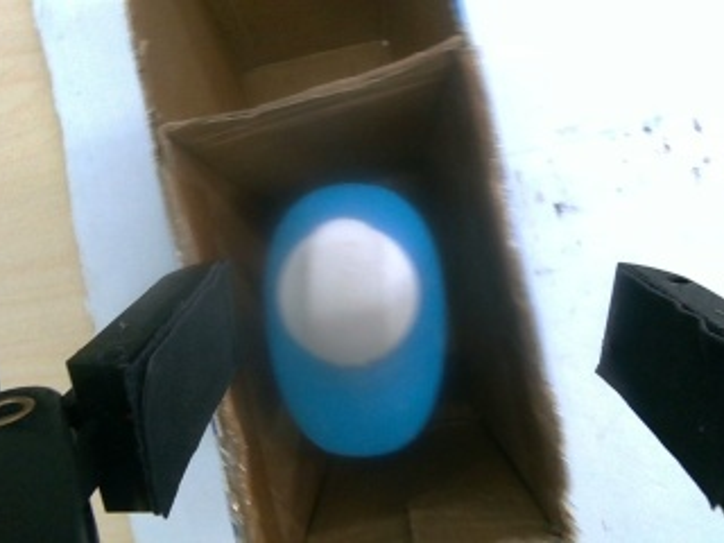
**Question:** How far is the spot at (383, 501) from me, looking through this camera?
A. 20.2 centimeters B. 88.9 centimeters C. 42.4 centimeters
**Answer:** A.

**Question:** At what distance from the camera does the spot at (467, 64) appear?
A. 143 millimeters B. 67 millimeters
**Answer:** A.

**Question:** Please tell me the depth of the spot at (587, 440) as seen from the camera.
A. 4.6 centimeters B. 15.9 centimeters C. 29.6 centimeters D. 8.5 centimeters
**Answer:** C.

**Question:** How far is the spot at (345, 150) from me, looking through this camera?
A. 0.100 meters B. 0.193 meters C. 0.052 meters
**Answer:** B.

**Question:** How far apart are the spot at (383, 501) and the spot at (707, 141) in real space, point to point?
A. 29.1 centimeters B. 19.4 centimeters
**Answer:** A.

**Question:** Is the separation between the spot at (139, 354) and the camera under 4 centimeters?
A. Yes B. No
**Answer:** B.

